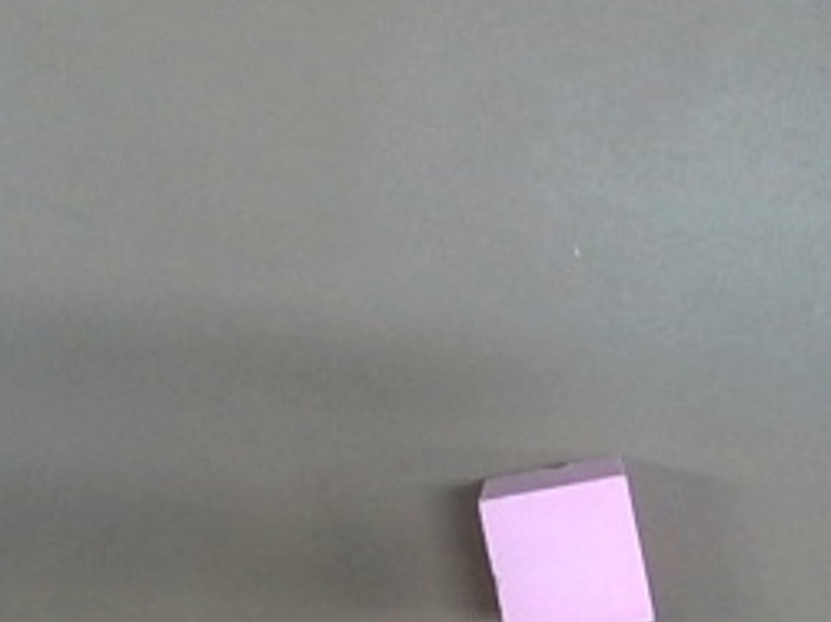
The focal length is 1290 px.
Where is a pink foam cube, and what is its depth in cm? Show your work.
Pixel: (563, 530)
Endpoints: (493, 566), (637, 538)
Apparent span = sqrt((637 - 493)**2 + (566 - 538)**2) = 147 px
Actual span ~ 5.8 cm
Depth = focal length * actual span / apparent span = 1290 * 5.8 / 147 = 50.9 cm
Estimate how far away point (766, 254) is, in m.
0.551
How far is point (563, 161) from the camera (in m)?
0.550
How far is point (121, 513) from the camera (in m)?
0.570
